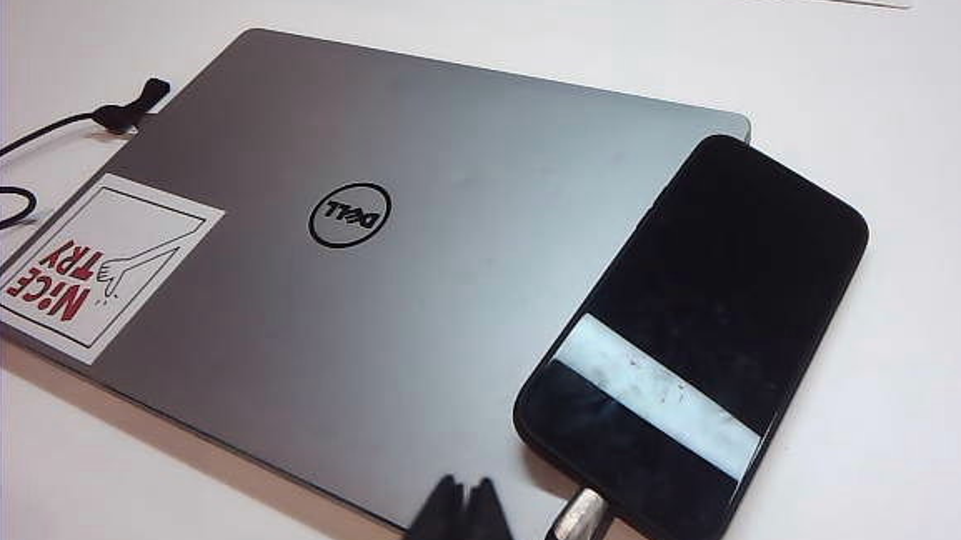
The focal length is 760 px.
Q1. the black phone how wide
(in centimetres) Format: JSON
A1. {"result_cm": 8.0}

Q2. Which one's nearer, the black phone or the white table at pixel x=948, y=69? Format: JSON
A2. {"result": "black phone"}

